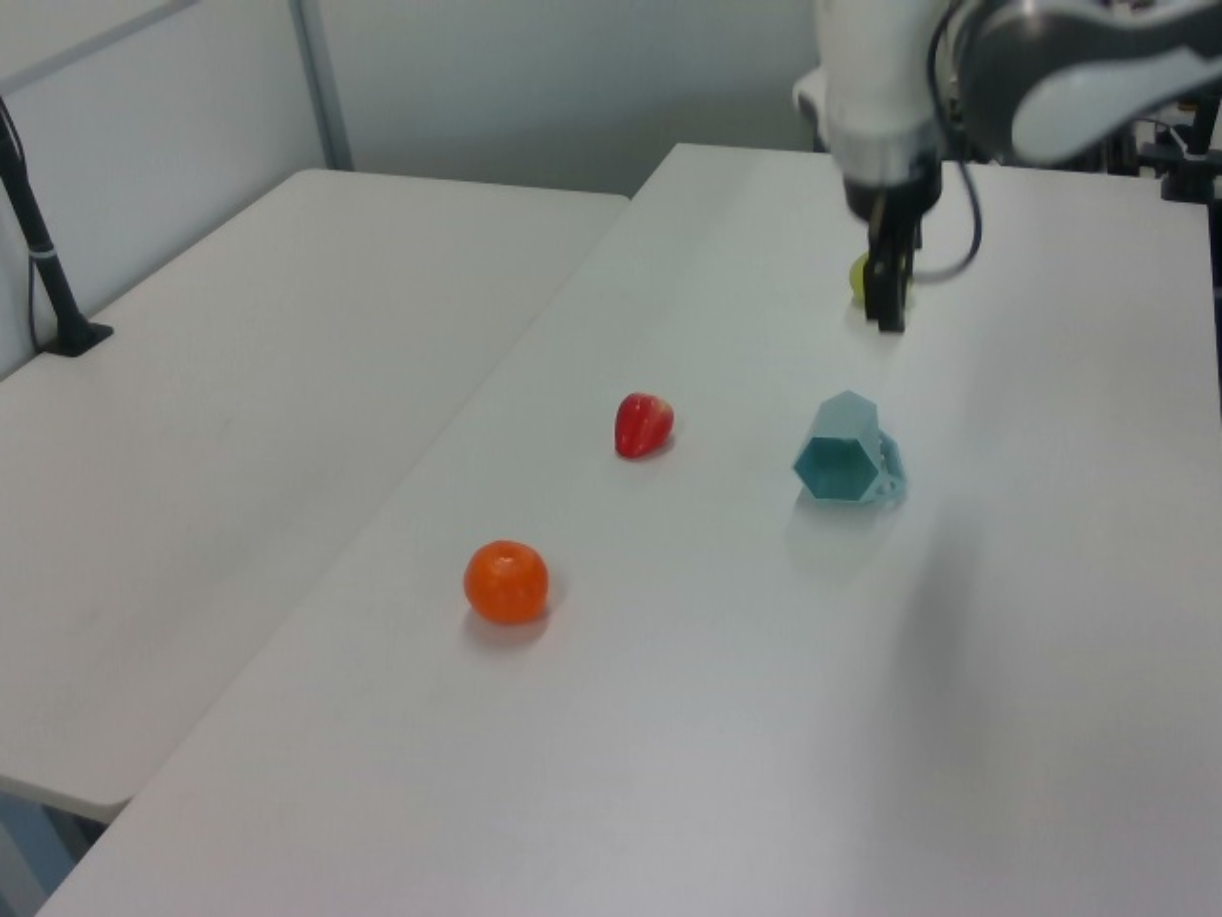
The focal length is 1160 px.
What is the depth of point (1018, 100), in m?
0.702
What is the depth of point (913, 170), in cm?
84.8
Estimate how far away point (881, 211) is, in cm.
89.1
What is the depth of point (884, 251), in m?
0.915
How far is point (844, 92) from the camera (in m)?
0.804
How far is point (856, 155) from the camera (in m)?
0.844
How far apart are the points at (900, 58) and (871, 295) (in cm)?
21.1
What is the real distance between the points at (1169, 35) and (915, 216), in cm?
23.8
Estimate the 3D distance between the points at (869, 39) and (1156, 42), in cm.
17.0
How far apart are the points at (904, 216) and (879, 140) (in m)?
0.089
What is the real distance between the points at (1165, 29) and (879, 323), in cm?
34.6
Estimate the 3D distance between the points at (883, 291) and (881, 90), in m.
0.180
